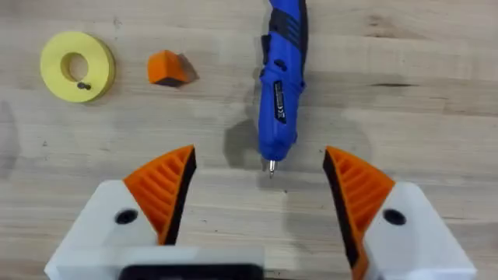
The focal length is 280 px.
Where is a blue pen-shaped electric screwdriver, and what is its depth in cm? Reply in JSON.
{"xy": [284, 43], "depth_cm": 32.6}
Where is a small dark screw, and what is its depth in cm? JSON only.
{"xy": [83, 85], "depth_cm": 35.5}
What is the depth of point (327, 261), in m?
0.399
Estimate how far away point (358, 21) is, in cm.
35.7
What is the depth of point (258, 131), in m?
0.379
